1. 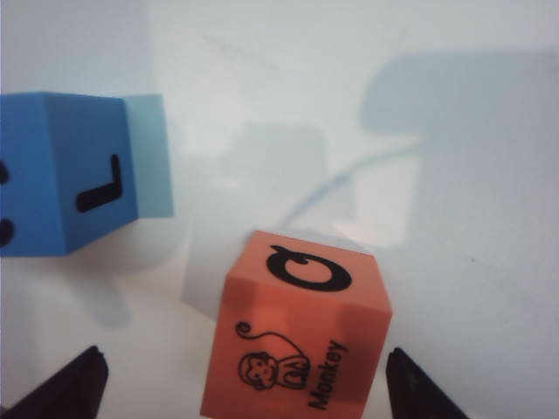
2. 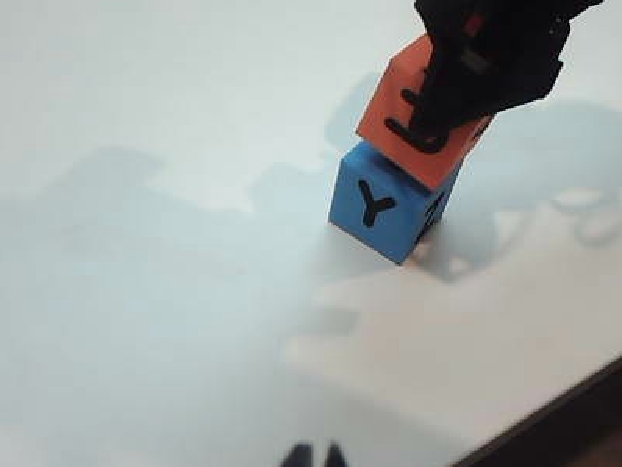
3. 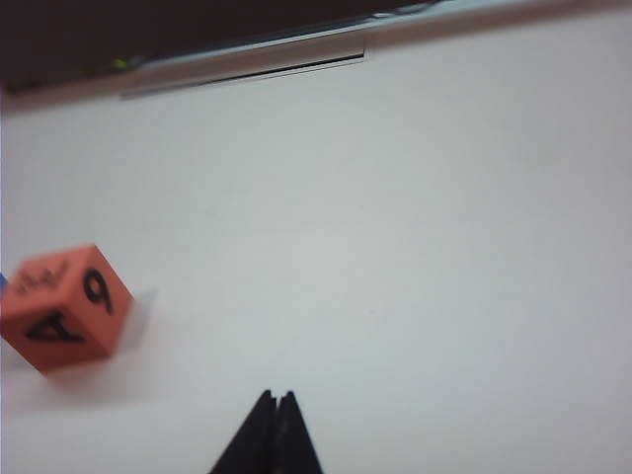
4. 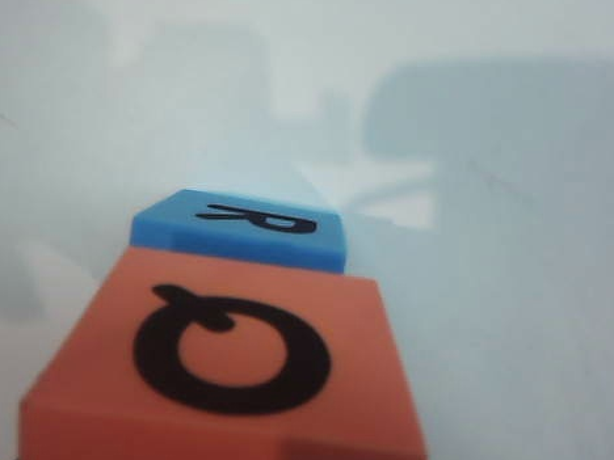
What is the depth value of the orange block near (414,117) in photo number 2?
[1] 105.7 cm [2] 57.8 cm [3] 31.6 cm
[3]
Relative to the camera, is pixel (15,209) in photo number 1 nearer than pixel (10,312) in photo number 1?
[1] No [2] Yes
[2]
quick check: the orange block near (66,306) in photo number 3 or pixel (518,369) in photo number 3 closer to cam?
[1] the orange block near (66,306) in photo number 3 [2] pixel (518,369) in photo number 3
[2]
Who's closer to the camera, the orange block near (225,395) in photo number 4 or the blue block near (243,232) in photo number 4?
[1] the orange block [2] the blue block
[1]
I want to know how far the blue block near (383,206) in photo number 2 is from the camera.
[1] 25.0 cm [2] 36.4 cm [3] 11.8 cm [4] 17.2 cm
[2]
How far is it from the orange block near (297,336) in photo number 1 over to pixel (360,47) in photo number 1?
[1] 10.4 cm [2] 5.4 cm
[1]
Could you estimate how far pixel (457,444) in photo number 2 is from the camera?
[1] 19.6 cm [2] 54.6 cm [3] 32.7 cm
[3]
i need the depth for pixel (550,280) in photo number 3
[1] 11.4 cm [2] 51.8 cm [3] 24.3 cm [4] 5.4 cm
[3]
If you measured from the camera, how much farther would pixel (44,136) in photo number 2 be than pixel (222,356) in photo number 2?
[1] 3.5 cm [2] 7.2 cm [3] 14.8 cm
[2]
